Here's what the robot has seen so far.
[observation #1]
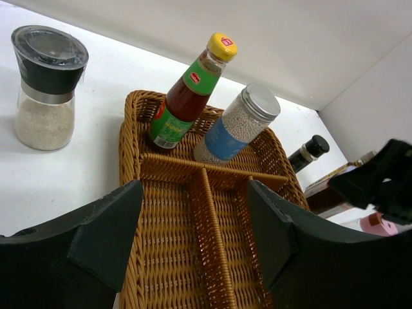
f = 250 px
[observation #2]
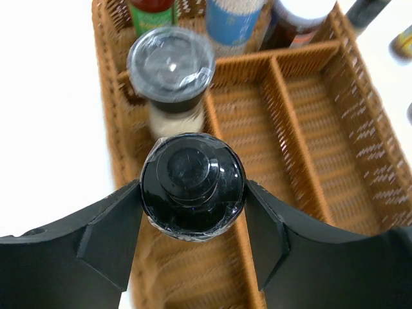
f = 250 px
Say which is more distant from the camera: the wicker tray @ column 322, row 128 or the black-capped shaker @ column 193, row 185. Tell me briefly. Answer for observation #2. Looks like the wicker tray.
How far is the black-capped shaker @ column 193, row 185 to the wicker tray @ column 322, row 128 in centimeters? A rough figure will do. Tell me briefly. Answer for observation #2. Estimated: 26 centimetres.
